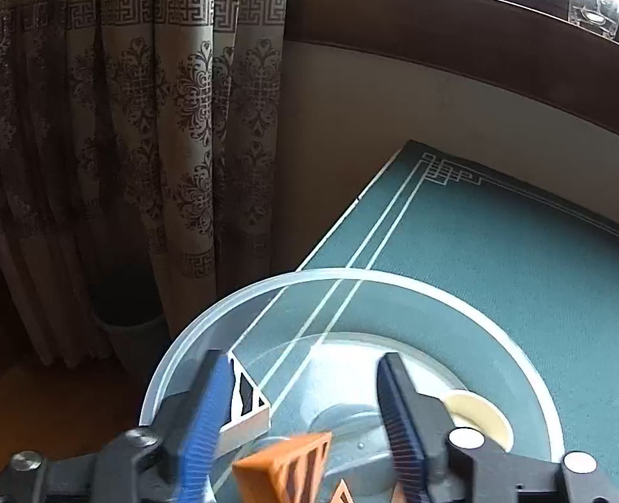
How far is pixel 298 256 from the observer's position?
0.75m

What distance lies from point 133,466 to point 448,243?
13.75 inches

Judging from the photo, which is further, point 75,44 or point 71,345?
point 71,345

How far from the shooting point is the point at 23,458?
5.9cm

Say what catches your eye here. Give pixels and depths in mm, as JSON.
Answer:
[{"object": "orange wedge", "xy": [283, 486], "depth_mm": 140}, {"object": "bowl", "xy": [526, 376], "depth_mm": 211}]

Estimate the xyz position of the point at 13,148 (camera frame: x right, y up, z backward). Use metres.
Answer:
(-0.528, 0.186, -0.554)

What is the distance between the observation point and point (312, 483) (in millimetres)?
152

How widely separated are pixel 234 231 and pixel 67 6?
490 mm

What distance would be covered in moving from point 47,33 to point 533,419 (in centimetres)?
75.9

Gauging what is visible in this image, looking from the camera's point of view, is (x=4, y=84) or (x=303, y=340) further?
(x=4, y=84)

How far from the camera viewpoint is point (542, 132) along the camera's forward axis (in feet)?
1.45

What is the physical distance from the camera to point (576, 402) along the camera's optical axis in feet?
0.76

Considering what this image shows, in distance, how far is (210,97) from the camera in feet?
1.64

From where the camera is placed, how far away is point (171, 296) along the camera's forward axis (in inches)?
28.52

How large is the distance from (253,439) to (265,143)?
1.575ft

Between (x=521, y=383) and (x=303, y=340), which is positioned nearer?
(x=521, y=383)

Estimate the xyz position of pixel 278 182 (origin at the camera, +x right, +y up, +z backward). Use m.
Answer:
(-0.052, 0.119, -0.682)

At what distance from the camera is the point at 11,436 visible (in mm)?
739
